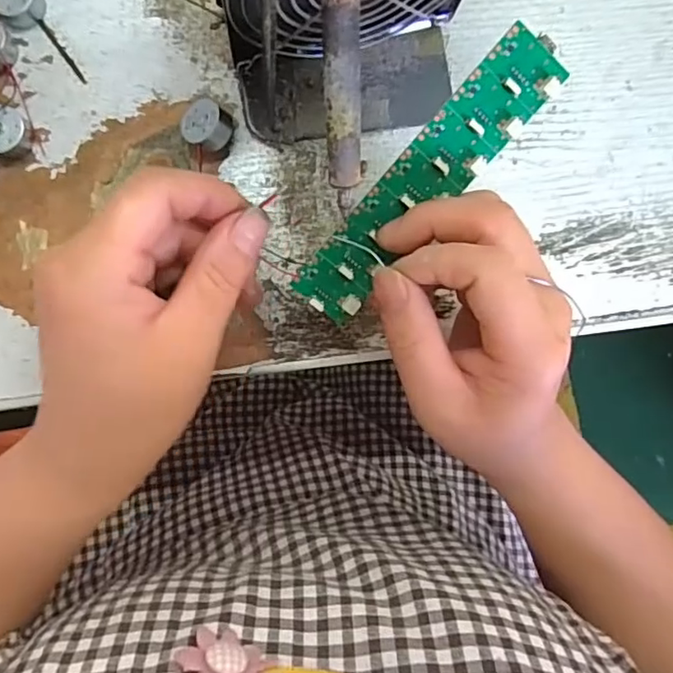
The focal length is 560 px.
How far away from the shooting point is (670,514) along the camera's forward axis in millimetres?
1027

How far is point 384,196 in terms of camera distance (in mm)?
231

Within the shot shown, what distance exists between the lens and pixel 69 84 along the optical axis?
278 mm

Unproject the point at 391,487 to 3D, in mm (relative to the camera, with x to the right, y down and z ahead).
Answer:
(40, 110, 423)

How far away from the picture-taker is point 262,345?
28.2 centimetres

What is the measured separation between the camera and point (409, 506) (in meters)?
0.416

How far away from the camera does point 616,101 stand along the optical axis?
30.4 cm

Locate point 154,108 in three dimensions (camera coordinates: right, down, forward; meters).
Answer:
(-0.095, -0.119, 0.281)

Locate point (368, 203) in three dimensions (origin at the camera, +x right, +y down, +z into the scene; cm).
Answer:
(1.3, -5.6, 23.1)

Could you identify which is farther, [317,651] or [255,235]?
[317,651]

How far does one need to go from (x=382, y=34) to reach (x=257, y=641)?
28.6 centimetres

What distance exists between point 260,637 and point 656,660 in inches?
7.45

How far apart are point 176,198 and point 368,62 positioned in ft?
0.533

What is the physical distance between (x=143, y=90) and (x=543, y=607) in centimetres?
31.2

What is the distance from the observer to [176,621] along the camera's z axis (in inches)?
8.90

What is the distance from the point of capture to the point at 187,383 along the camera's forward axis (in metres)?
0.199

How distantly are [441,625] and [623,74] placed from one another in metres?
0.292

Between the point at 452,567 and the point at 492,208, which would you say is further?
the point at 452,567

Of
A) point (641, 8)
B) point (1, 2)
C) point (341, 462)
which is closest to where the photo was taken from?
point (1, 2)

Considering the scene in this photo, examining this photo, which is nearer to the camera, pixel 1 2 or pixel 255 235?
pixel 255 235

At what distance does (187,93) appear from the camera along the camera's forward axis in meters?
0.283

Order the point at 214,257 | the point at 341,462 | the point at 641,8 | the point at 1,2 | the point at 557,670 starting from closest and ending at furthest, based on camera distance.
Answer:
the point at 214,257 → the point at 557,670 → the point at 1,2 → the point at 641,8 → the point at 341,462

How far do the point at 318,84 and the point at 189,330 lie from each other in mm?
166
